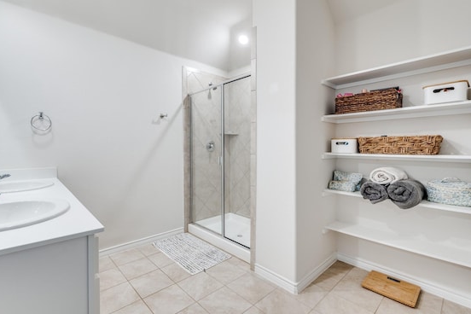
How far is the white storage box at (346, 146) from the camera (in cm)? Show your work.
Endpoints: (330, 146), (357, 146)
True size ≈ 22.6 cm
Apparent size = 357 - 330 = 27 px
Focal length ≈ 240 px
Depth = focal length * true size / apparent size = 240 * 22.6 / 27 = 200.9 cm
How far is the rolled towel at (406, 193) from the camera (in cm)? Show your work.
Endpoints: (387, 193), (426, 193)
True size ≈ 27.0 cm
Apparent size = 426 - 387 = 39 px
Depth = focal length * true size / apparent size = 240 * 27.0 / 39 = 166.2 cm
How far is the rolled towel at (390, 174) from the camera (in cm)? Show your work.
Endpoints: (369, 176), (408, 176)
True size ≈ 29.4 cm
Apparent size = 408 - 369 = 39 px
Depth = focal length * true size / apparent size = 240 * 29.4 / 39 = 180.9 cm
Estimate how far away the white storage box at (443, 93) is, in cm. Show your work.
Endpoints: (423, 94), (469, 88)
True size ≈ 29.3 cm
Apparent size = sqrt((469 - 423)^2 + (94 - 88)^2) = 46 px
Depth = focal length * true size / apparent size = 240 * 29.3 / 46 = 152.9 cm
